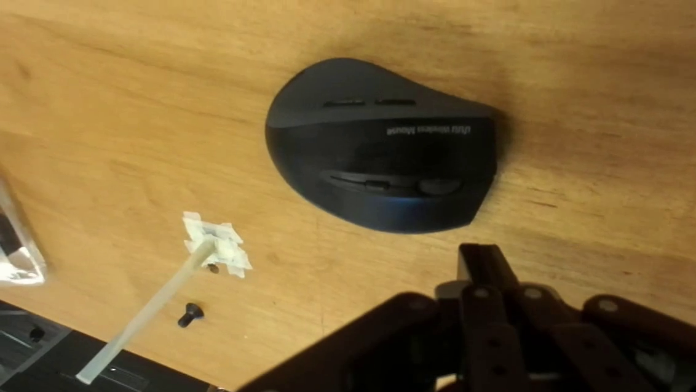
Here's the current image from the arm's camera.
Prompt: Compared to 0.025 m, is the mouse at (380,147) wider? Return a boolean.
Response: True

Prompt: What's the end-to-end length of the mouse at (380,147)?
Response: Roughly 0.096 m.

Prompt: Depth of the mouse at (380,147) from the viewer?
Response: Roughly 0.164 m.

